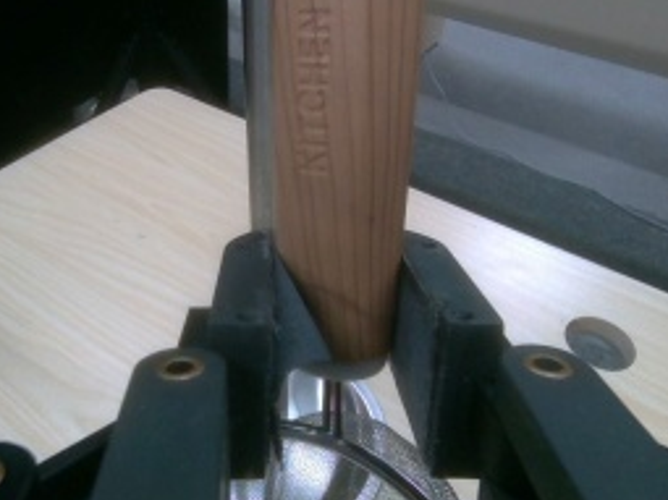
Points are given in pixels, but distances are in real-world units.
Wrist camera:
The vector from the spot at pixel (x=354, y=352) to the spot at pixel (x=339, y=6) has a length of 0.054 meters.
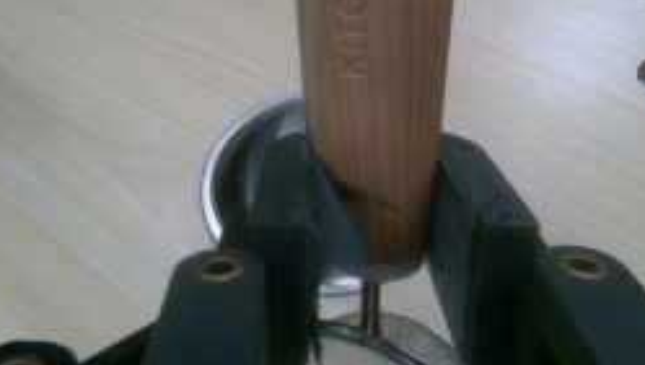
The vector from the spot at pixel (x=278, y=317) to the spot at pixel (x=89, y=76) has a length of 0.373 meters.
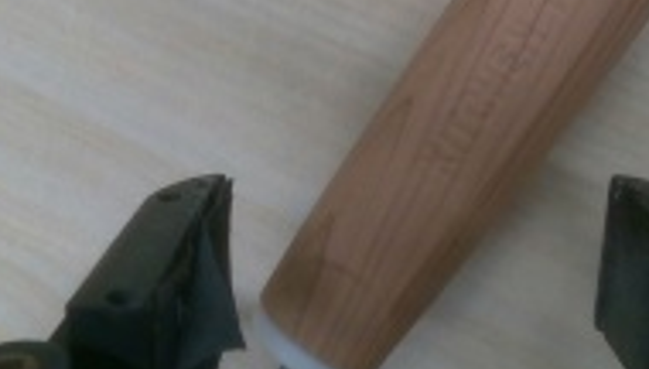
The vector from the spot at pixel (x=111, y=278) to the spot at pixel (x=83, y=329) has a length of 0.006 meters.
